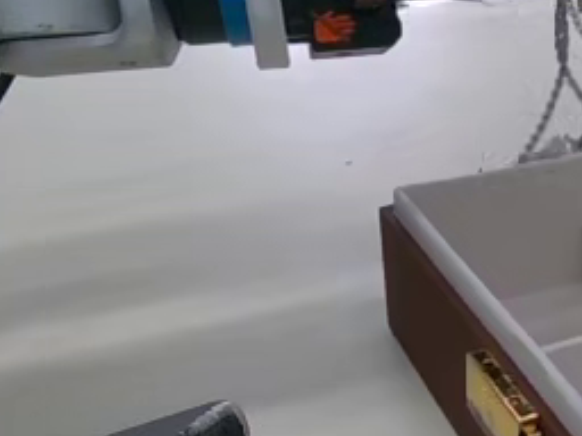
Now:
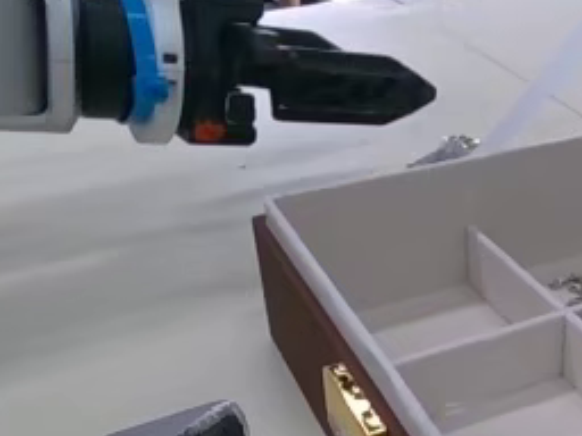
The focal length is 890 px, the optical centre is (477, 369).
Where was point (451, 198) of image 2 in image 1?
[573, 193]
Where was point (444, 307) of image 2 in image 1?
[562, 303]
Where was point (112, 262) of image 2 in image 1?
[228, 252]
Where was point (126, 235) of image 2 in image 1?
[240, 226]
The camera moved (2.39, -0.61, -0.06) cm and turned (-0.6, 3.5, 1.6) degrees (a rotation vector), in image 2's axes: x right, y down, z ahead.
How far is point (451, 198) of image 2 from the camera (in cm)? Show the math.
Match in image 1: (573, 193)
Lens distortion: small
Corrected for the turn = (573, 193) rotated by (0.6, -3.5, -1.6) degrees = (513, 182)
Disparity in x = 513 − 451 = 62 px
Pixels from centre = 513 − 477 = 36 px
Depth = (focal length × move right − pixels from centre × move ahead) / disparity = (890 × 2.39 − 36 × (-0.06)) / 62 = (2127.1 − (-2.16)) / 62 = 2129.26 / 62 = 34.3 cm
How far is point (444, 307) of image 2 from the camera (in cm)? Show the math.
Match in image 1: (562, 303)
Lens distortion: small
Corrected for the turn = (562, 303) rotated by (0.6, -3.5, -1.6) degrees = (505, 292)
Disparity in x = 505 − 444 = 61 px
Pixels from centre = 505 − 477 = 28 px
Depth = (focal length × move right − pixels from centre × move ahead) / disparity = (890 × 2.39 − 28 × (-0.06)) / 61 = (2127.1 − (-1.68)) / 61 = 2128.78 / 61 = 34.9 cm
